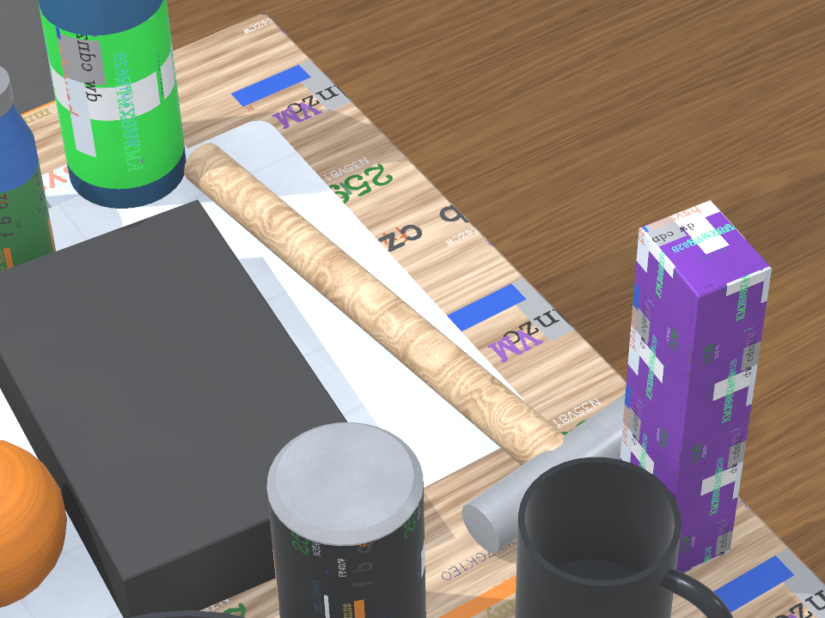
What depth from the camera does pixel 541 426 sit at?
1066 millimetres

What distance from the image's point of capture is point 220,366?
106.8 cm

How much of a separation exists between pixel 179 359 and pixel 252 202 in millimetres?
137

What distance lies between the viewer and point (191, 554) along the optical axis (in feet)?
3.257

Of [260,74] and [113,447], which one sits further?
[260,74]

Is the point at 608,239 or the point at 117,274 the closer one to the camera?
the point at 117,274

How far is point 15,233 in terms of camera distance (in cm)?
112.6

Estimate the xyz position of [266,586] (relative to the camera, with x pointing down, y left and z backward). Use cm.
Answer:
(13.1, 6.9, -103.4)

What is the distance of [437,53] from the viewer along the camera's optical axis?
2294 mm

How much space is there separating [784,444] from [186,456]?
0.994 meters

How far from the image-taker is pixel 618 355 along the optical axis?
1999 millimetres

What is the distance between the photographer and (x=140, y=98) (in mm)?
1159

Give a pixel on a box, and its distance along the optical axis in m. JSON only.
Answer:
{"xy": [694, 368], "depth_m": 0.925}

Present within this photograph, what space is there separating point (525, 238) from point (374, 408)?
3.316ft

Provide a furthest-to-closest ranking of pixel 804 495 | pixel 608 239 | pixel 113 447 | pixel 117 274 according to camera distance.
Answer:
pixel 608 239, pixel 804 495, pixel 117 274, pixel 113 447

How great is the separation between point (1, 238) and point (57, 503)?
0.589ft

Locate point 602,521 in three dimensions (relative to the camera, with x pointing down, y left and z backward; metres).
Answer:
(0.098, -0.088, -1.015)

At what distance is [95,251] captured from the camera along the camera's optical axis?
44.25 inches
